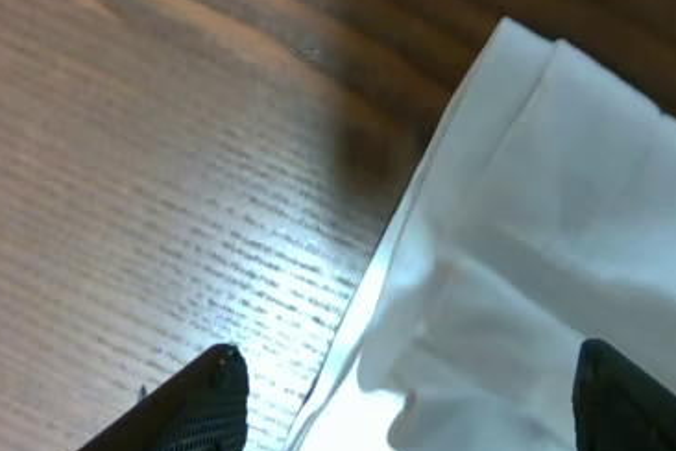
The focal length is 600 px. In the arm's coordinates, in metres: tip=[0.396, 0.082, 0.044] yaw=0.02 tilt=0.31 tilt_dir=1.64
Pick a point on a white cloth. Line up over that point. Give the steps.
White cloth: pixel (588, 226)
Spot straight below the gripper: (397, 270)
Error right in the image ≈ 0.044 m
Error up in the image ≈ 0.012 m
Image right, in the arm's axes = (cos(yaw), sin(yaw)) = (cos(0.02), sin(0.02)) = (1.000, 0.020)
Image up, in the arm's axes = (-sin(yaw), cos(yaw)) = (-0.020, 1.000)
Move = error right × image right + error up × image up = 0.044 × (1.000, 0.020) + 0.012 × (-0.020, 1.000) = (0.044, 0.013) m
Target = tip + move = (0.396, 0.082) + (0.044, 0.013) = (0.440, 0.095) m
Distance to move = √(0.044² + 0.013²) = 0.046 m
Lined up before the move (within 0.02 m)? 0.046 ≥ 0.02, so no
